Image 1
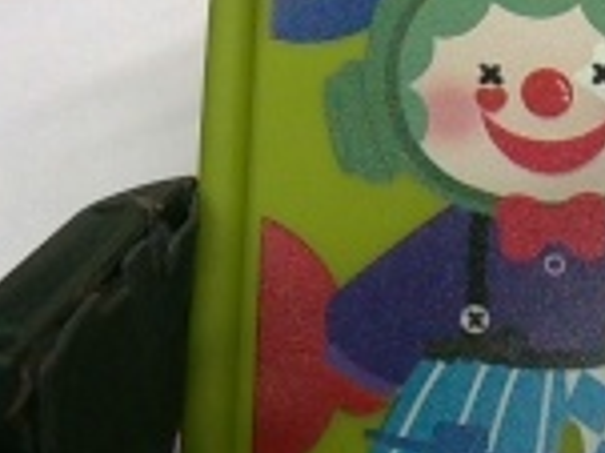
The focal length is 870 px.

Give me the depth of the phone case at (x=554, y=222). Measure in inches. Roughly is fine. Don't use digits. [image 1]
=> three inches
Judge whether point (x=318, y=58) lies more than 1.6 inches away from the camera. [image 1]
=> yes
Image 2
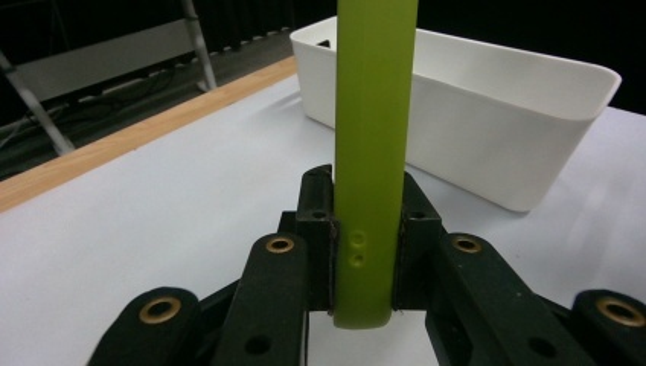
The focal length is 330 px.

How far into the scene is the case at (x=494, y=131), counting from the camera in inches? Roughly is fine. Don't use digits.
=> nine inches
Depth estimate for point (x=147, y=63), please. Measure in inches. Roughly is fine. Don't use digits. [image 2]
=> sixty-two inches
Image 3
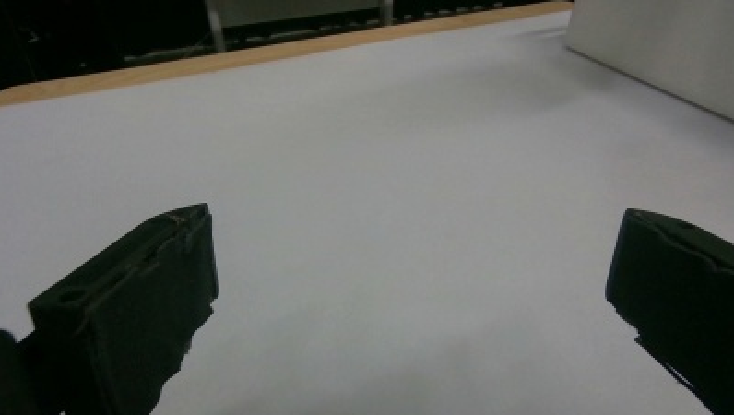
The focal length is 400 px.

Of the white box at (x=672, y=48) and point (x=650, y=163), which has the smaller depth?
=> point (x=650, y=163)
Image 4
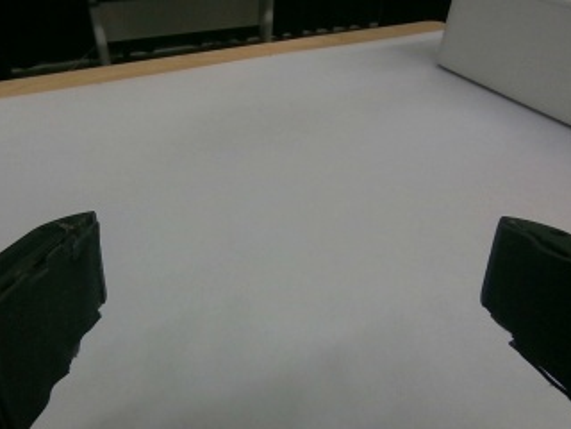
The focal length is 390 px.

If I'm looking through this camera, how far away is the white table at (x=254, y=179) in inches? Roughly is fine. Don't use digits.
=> eleven inches
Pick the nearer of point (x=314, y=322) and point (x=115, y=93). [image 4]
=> point (x=314, y=322)
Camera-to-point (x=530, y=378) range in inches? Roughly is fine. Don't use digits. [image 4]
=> seven inches
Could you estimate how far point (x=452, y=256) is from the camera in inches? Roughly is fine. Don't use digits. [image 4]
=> nine inches
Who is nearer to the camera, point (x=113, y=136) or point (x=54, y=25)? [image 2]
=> point (x=113, y=136)
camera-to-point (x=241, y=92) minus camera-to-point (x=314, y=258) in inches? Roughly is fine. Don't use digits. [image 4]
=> six inches
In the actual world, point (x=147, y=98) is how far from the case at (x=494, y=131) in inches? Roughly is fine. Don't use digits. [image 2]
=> seventy-nine inches
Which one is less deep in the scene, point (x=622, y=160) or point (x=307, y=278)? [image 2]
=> point (x=307, y=278)
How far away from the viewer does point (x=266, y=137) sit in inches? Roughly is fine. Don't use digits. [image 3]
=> twelve inches
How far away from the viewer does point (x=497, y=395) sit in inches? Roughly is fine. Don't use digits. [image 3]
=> six inches
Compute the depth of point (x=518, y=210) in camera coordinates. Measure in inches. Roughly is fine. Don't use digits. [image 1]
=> three inches
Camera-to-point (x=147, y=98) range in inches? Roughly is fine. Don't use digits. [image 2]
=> seventy-three inches
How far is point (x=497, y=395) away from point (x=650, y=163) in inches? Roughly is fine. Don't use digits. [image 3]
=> nine inches
